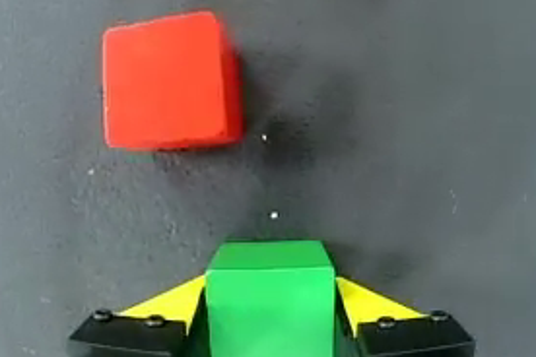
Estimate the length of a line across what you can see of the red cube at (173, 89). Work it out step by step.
Physical size ~ 3.1 cm
Endpoints: (173, 16), (173, 150)
Size in pixels = 150 - 16 = 134 px
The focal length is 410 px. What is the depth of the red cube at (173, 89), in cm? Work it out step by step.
Distance = focal length * physical size / size in pixels = 410 * 3.1 / 134 = 9.5 cm
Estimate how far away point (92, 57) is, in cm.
12.4
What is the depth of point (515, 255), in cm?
11.2
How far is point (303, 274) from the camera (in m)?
0.085
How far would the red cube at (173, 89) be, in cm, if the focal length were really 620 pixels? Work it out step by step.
Distance = focal length * physical size / size in pixels = 620 * 3.1 / 134 = 14.3 cm
